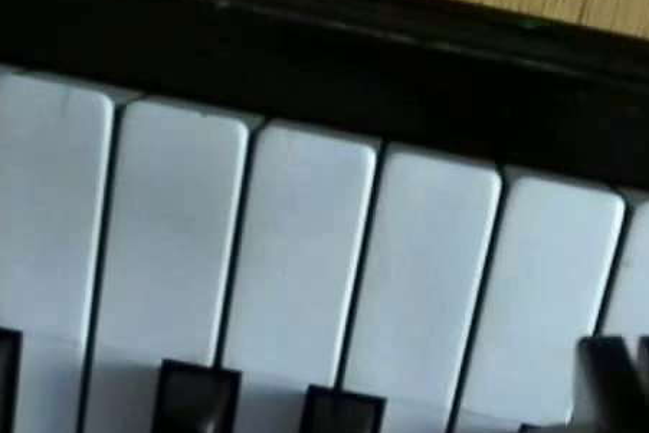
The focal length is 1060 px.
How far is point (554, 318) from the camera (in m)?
0.203
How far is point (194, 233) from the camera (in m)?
0.197
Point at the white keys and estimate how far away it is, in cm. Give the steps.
Pixel: (426, 261)
Edge pixels: (355, 306), (469, 330)
Span in the image = √((469 − 355)² + (330 − 306)²) = 116 px
Actual span ≈ 2.2 cm
Distance from the camera = focal length × actual span ÷ span in the image = 1060 × 2.2 ÷ 116 = 20.1 cm
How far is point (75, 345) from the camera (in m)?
0.203
